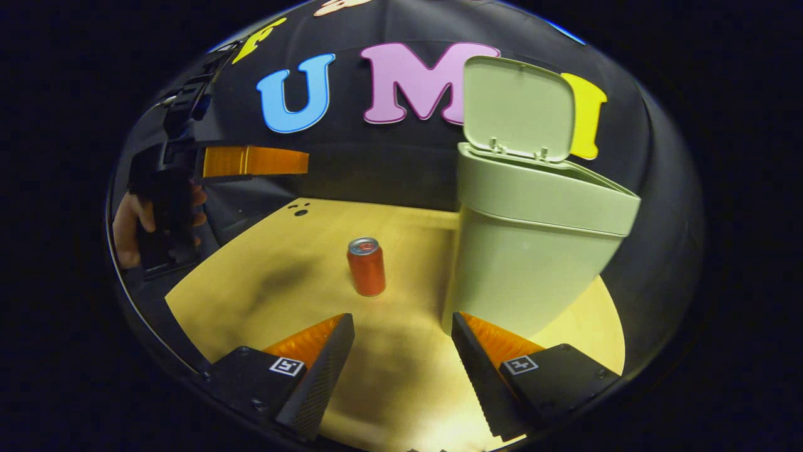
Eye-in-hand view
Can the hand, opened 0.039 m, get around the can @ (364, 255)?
no

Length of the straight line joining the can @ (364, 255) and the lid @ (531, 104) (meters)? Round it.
Around 0.38 m, point to point.

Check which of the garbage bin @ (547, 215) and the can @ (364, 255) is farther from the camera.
That would be the can.

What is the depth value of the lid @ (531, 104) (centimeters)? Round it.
Around 19 cm.

